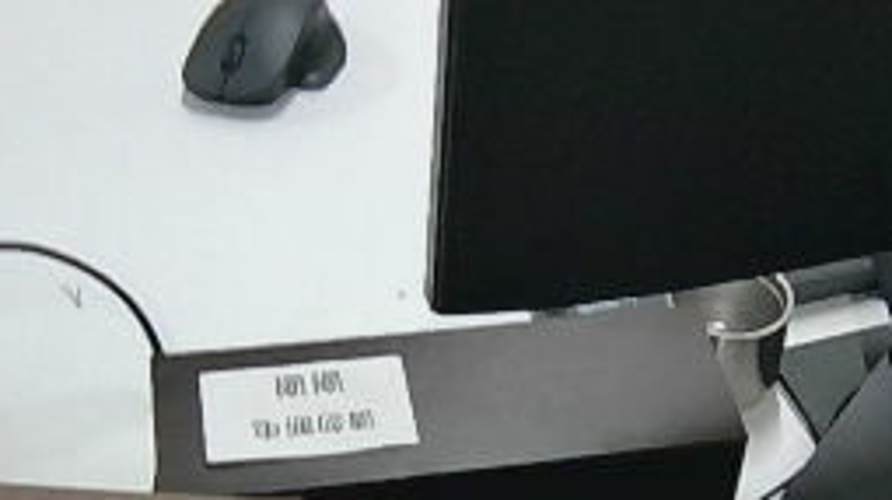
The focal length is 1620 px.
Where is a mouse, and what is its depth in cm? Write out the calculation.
Pixel: (274, 40)
Endpoints: (183, 71), (331, 18)
Span in pixels = √((331 - 183)² + (71 - 18)²) = 157 px
Physical span ≈ 8.6 cm
Distance from the camera = focal length · physical span / span in pixels = 1620 · 8.6 / 157 = 88.7 cm
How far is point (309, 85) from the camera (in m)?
0.879
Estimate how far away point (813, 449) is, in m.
0.725
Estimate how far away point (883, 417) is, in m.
0.680
